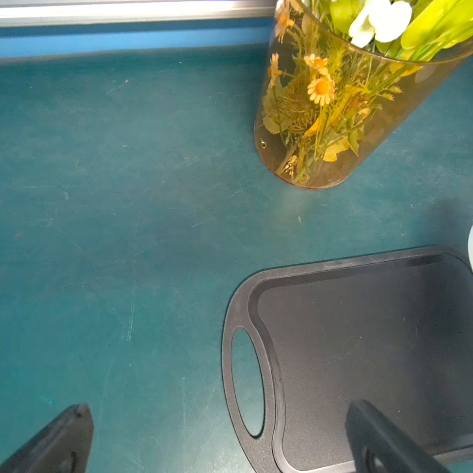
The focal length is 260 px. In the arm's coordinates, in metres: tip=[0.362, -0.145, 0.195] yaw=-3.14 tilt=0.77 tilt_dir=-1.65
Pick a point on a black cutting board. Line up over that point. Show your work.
Black cutting board: at (373, 327)
Where the gripper would land: (208, 359)
Gap right in the image ≈ 0.177 m
Gap up in the image ≈ 0.029 m
Image right, in the arm's axes = (cos(yaw), sin(yaw)) = (cos(-3.14), sin(-3.14)) = (-1.000, -0.002)
Image up, in the arm's axes = (-sin(yaw), cos(yaw)) = (0.002, -1.000)
Move = gap right * image right + gap up * image up = 0.177 * (-1.000, -0.002) + 0.029 * (0.002, -1.000) = (-0.177, -0.029) m
Target = tip + move = (0.362, -0.145) + (-0.177, -0.029) = (0.185, -0.174) m
Distance to move = sqrt((-0.177)^2 + (-0.029)^2) = 0.179 m
Already lined up (within 0.02 m)? 0.179 >= 0.02, so no
